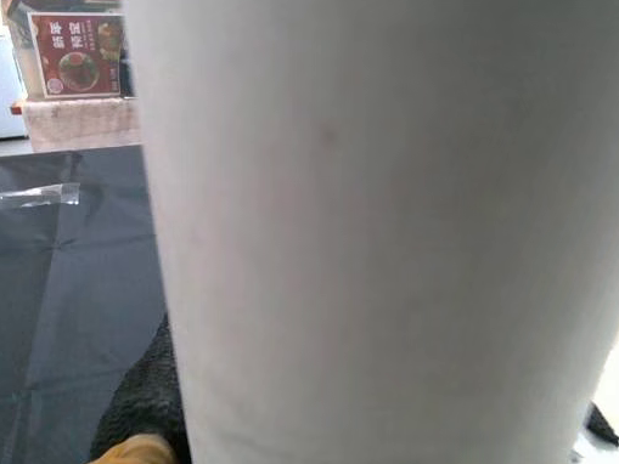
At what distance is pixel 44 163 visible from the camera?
2.328 feet

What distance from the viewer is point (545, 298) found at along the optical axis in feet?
0.157

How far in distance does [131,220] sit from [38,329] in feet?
0.641

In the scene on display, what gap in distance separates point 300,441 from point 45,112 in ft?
4.185

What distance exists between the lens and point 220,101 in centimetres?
4.4

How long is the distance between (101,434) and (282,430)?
2.8 centimetres

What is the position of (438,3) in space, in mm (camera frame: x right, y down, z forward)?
(10, -17, 38)

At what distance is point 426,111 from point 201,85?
0.020 m

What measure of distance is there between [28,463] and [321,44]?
305 mm

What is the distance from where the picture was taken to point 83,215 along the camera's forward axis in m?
0.548

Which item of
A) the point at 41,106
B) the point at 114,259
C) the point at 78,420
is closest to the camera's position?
the point at 78,420

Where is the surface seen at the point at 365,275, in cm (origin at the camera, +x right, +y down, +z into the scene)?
(0.5, 0.4, 4.6)

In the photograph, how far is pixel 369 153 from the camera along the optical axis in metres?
0.042

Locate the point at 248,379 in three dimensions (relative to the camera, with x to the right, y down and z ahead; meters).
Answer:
(-0.007, 0.016, 0.054)

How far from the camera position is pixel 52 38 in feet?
3.675

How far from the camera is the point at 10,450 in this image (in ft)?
0.875

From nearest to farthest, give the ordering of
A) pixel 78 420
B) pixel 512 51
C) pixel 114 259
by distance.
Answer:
pixel 512 51, pixel 78 420, pixel 114 259

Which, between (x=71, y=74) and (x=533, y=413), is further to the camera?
(x=71, y=74)

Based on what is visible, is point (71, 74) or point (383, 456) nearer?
point (383, 456)

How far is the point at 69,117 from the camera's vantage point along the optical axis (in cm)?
115.0

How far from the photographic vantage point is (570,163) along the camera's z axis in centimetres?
4.3

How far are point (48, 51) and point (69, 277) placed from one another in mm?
921

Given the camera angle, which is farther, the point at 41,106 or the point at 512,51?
the point at 41,106
